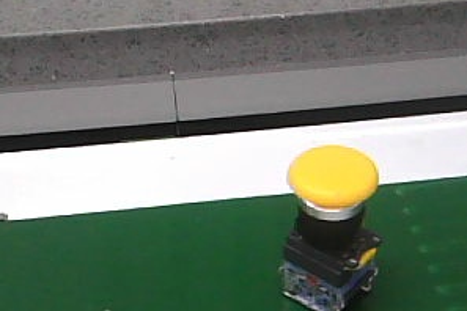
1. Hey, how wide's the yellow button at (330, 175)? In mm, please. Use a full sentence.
The width of the yellow button at (330, 175) is 36 millimetres.
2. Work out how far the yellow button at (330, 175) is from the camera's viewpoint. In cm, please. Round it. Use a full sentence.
The range from the camera to the yellow button at (330, 175) is 31 centimetres.
